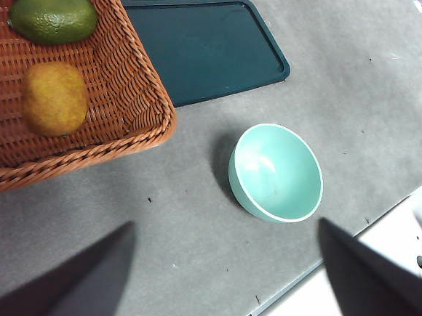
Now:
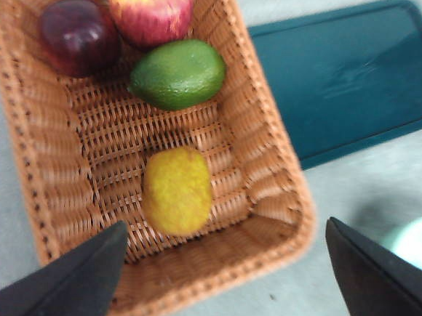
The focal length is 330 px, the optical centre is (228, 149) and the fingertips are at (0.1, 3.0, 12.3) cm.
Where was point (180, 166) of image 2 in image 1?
[56, 71]
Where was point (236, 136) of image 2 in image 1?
[110, 71]
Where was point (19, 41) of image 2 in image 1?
out of view
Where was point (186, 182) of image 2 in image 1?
[63, 83]
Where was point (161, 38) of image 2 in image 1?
out of view
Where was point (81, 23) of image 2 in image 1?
out of view
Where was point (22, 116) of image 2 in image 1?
out of view
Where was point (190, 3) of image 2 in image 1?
out of view
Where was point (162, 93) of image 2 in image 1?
[40, 21]
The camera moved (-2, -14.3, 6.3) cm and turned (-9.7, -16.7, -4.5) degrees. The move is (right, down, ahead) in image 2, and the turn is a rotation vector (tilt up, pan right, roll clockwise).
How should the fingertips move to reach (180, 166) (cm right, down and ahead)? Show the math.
In image 1: (56, 71)
Lens distortion: small
Corrected for the turn = (56, 71) rotated by (9.7, 16.7, 4.5) degrees = (167, 10)
Parallax in y = 10 - 166 = -156 px
Pixels from centre = 10 - 149 = -139 px
Depth = (focal length × move down - pixels from centre × move ahead) / parallax = (330 × (-14.3) - (-139) × 6.3) / (-156) = (-4719 - (-875.7)) / (-156) = -3843.3 / (-156) = 24.6 cm
Right of the camera = (x - centre x) × depth / focal length = (180 - 228) × 24.6 / 330 = -3.6 cm
Down from the camera = (y - centre y) × depth / focal length = (166 - 149) × 24.6 / 330 = 1.3 cm
From the fingertips = (right, down, depth) - fingertips = (-3.6, 1.3, 24.6) - (0.1, 3.0, 12.3) = (-3.7, -1.7, 12.3) cm
Would the fingertips close on that exact spot? no
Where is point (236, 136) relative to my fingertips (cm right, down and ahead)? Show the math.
In image 1: (110, 71)
Lens distortion: small
Corrected for the turn = (110, 71) rotated by (9.7, 16.7, 4.5) degrees = (216, 10)
Parallax in y = 10 - 136 = -126 px
Pixels from centre = 10 - 149 = -139 px
Depth = (focal length × move down - pixels from centre × move ahead) / parallax = (330 × (-14.3) - (-139) × 6.3) / (-126) = (-4719 - (-875.7)) / (-126) = -3843.3 / (-126) = 30.5 cm
Right of the camera = (x - centre x) × depth / focal length = (236 - 228) × 30.5 / 330 = 0.7 cm
Down from the camera = (y - centre y) × depth / focal length = (136 - 149) × 30.5 / 330 = -1.2 cm
From the fingertips = (right, down, depth) - fingertips = (0.7, -1.2, 30.5) - (0.1, 3.0, 12.3) = (0.6, -4.2, 18.2) cm
Would the fingertips close on that exact spot? no
